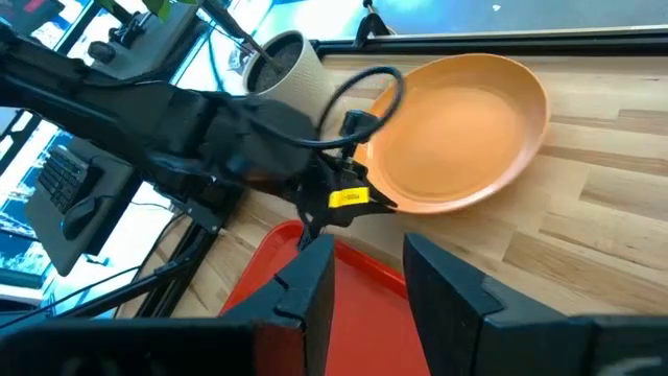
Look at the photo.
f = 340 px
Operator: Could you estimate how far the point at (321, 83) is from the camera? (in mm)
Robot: 553 millimetres.
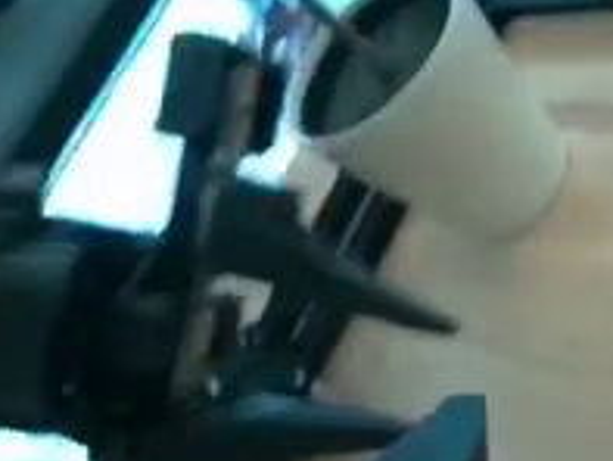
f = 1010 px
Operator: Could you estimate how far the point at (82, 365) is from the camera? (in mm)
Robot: 314 millimetres.
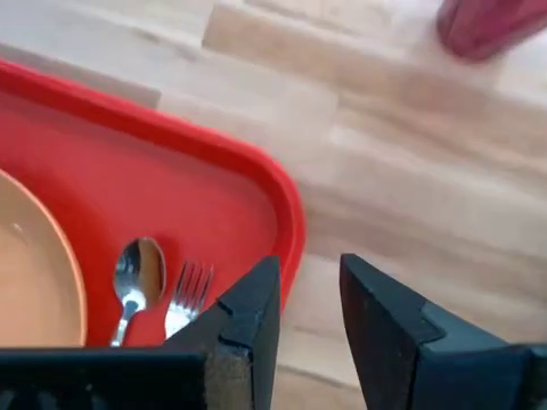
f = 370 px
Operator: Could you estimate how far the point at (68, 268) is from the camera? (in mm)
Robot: 296 millimetres.
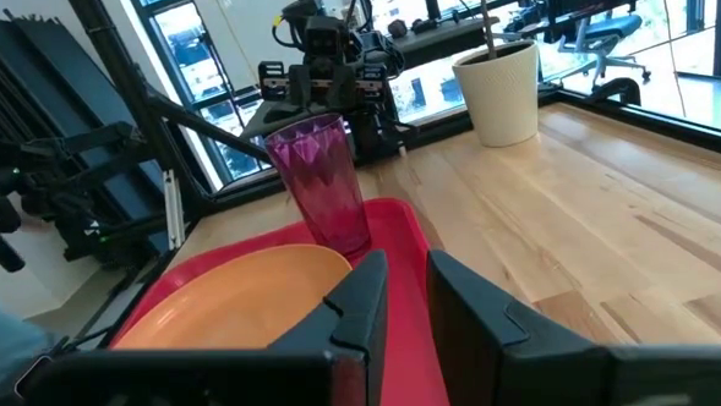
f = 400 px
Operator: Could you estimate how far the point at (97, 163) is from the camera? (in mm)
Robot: 879 millimetres.
